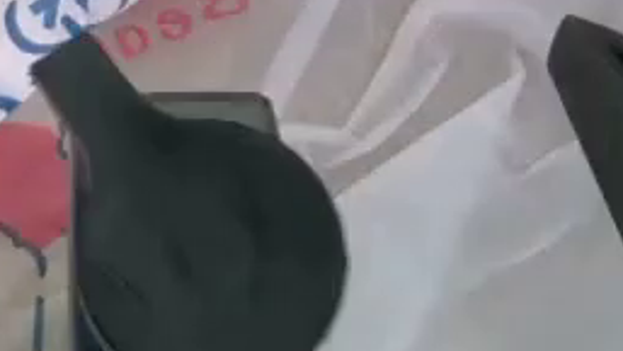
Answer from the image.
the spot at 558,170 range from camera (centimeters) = 24.8
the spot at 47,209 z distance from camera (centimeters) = 21.6
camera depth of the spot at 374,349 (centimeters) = 22.6
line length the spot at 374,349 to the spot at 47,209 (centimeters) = 9.8
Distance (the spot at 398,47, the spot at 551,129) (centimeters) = 5.1
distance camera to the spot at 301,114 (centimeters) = 24.0
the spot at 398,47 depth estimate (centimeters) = 25.0
